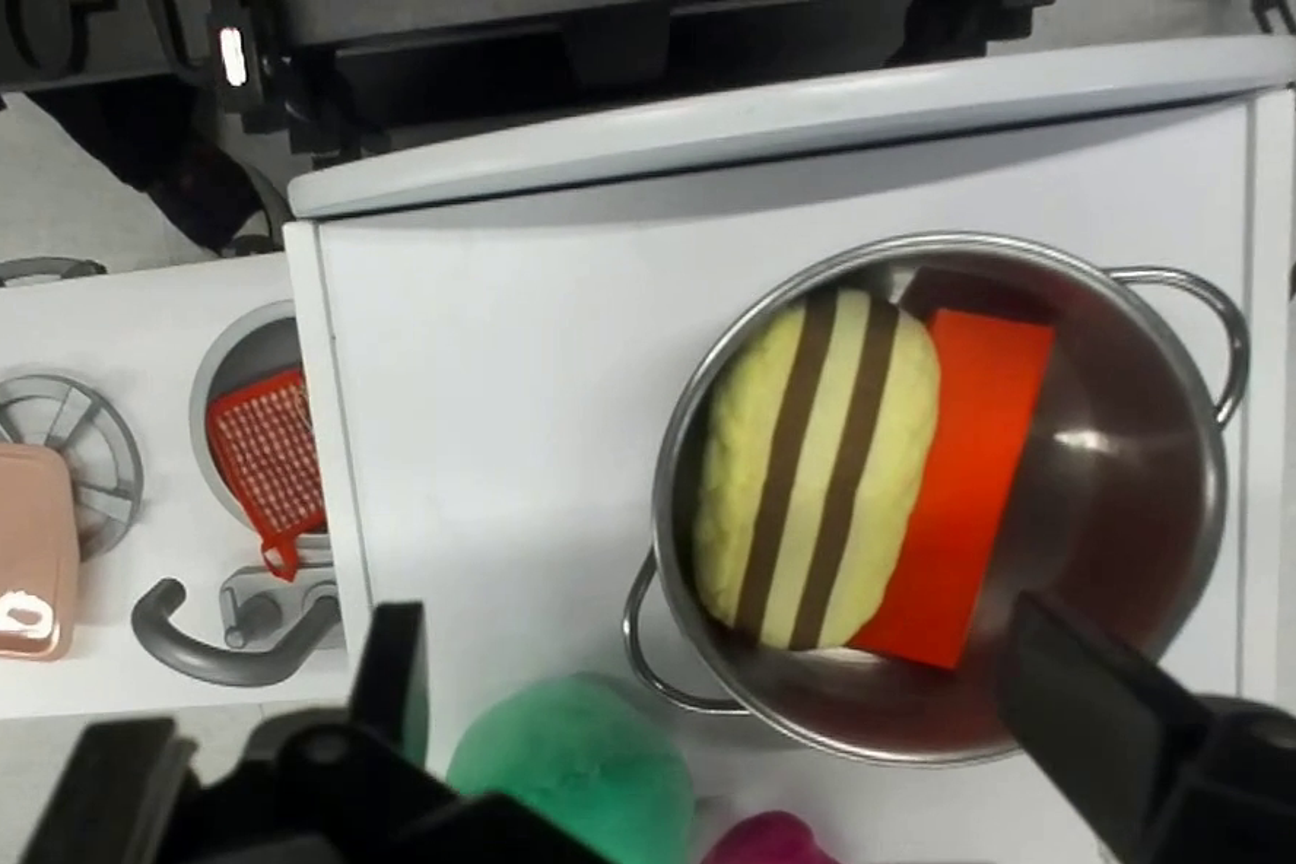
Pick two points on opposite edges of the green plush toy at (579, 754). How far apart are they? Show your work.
Real span ≈ 6.2 cm
Edges: (488, 710), (695, 811)
Span in pixels = √((695 − 488)² + (811 − 710)²) = 230 px
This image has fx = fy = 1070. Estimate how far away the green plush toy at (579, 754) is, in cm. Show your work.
Depth = focal length × real span ÷ span in pixels = 1070 × 6.2 ÷ 230 = 28.8 cm
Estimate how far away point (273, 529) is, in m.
0.71
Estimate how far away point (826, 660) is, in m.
0.28
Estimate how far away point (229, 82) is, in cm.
37.3
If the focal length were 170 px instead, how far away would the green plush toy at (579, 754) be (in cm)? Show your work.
Depth = focal length × real span ÷ span in pixels = 170 × 6.2 ÷ 230 = 4.6 cm
